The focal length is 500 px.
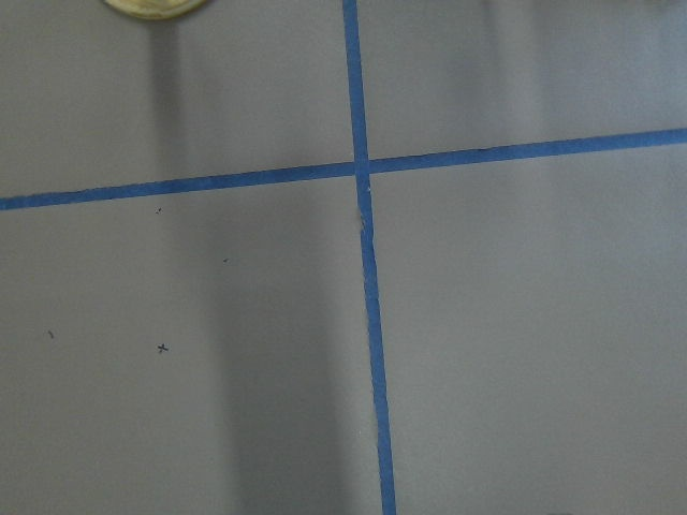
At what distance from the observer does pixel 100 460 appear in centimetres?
39.3

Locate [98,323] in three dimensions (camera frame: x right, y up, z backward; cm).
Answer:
(-19.4, -5.3, -39.0)

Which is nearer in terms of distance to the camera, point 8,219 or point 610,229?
point 610,229

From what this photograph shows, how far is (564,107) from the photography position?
35.2 cm

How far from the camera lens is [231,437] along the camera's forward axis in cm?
38.2

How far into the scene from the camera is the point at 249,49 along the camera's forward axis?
0.373 m

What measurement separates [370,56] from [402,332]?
0.671 ft

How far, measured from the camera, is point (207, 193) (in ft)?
1.242

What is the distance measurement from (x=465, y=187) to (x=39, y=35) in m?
0.352

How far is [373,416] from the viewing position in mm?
371

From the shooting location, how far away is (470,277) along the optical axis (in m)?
0.362

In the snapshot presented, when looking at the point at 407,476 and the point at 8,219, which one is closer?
the point at 407,476

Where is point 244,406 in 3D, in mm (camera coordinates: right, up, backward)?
(-77, -115, -381)

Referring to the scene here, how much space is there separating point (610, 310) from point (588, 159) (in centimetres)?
10.9

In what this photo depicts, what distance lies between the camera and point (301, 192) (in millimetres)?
372

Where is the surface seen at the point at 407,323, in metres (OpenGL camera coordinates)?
(0.046, -0.050, -0.367)

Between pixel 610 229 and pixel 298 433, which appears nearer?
pixel 610 229

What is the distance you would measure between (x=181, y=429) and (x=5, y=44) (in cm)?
33.5

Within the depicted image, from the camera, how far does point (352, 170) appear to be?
1.206ft

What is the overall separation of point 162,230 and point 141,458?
0.181 m

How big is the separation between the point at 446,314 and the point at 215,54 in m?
0.261
